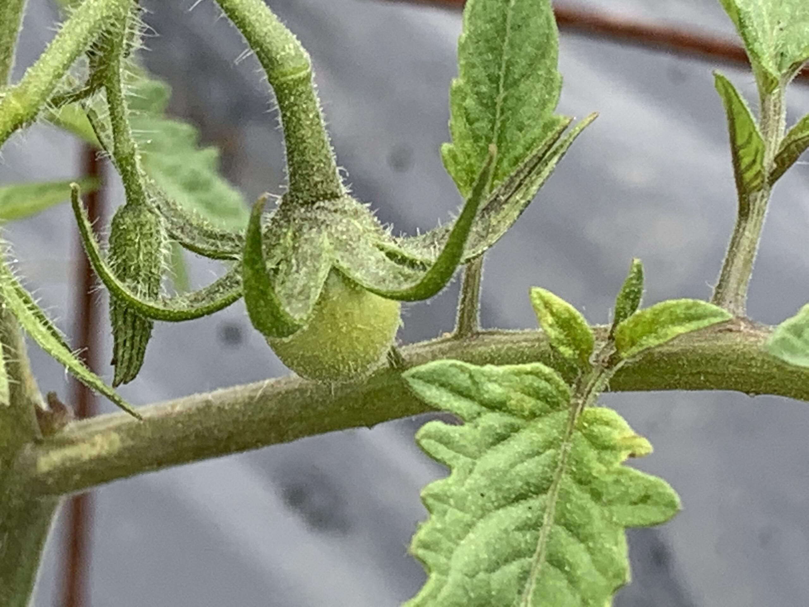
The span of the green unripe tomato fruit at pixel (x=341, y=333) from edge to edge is 1.1 cm.
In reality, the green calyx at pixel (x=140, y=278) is 0.4 cm wide.
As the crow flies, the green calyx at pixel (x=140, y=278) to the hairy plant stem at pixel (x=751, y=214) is 5.6 cm.
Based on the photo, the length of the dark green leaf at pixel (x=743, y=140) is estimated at 1.2 cm.
